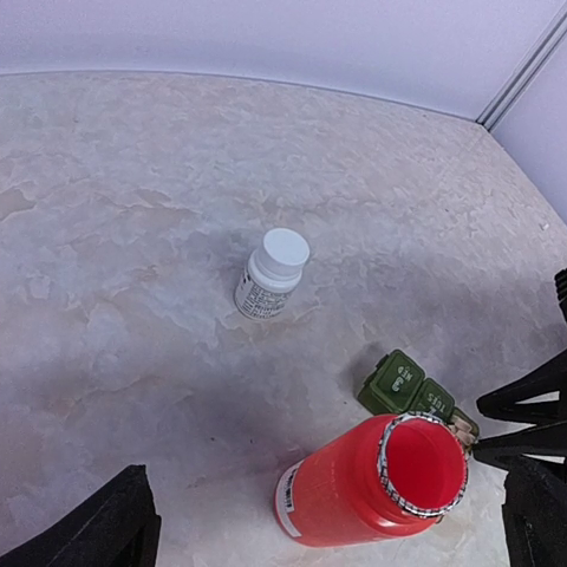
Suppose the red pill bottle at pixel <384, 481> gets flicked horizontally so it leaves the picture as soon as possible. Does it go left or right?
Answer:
right
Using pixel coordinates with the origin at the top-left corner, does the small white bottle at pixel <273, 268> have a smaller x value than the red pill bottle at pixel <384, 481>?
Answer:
yes
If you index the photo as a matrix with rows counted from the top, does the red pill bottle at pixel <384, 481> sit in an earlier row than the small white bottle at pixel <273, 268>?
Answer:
no
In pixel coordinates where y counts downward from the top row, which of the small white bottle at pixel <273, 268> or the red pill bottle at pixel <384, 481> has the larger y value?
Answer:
the red pill bottle
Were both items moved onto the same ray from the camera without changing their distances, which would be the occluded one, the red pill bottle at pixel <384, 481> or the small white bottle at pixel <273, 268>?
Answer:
the small white bottle
